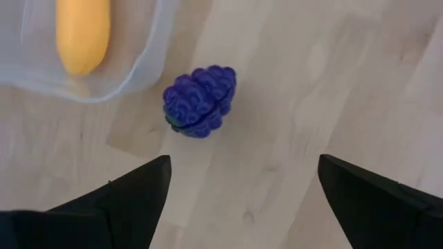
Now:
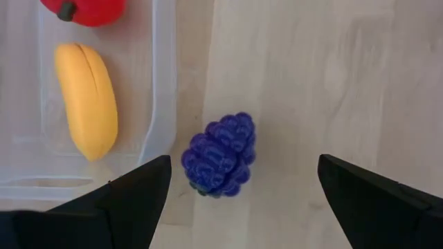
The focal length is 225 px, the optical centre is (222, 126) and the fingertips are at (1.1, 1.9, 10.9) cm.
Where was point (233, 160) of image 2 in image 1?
[211, 105]
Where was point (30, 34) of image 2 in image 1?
out of view
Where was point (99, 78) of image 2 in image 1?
out of view
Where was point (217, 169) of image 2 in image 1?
[195, 109]
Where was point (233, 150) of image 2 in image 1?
[213, 97]
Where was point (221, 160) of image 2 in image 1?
[200, 102]
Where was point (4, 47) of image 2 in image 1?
out of view
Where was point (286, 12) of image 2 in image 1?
out of view
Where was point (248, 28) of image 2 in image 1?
out of view
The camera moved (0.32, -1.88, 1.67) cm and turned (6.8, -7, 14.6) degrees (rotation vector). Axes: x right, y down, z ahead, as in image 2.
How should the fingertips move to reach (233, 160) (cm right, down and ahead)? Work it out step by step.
Same point in image 1: (211, 105)
Lens distortion: small
Without the rotation = (211, 105) rotated by (-6.8, 7, -14.6) degrees = (237, 131)
Parallax in y = 131 − 160 = -29 px
Pixels from centre = 131 − 126 = 5 px
Depth = (focal length × move down − pixels from centre × move ahead) ÷ parallax = (225 × (-1.88) − 5 × 1.67) ÷ (-29) = (-423 − 8.35) ÷ (-29) = -431.35 ÷ (-29) = 14.9 cm
Right of the camera = (x − centre x) × depth ÷ focal length = (233 − 222) × 14.9 ÷ 225 = 0.7 cm
Down from the camera = (y − centre y) × depth ÷ focal length = (160 − 126) × 14.9 ÷ 225 = 2.3 cm
From the fingertips = (right, down, depth) − fingertips = (0.7, 2.3, 14.9) − (1.1, 1.9, 10.9) = (-0.4, 0.4, 4.0) cm
Between the fingers? no
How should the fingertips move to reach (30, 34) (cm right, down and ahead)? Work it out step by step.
Same point in image 1: out of view, so can't triangulate
Estimated depth ≈ 20.0 cm
Right of the camera ≈ -17.3 cm
Down from the camera ≈ -8.3 cm
From the fingertips = (right, down, depth) − fingertips = (-17.3, -8.3, 20.0) − (1.1, 1.9, 10.9) = (-18.4, -10.2, 9.1) cm
Between the fingers? no
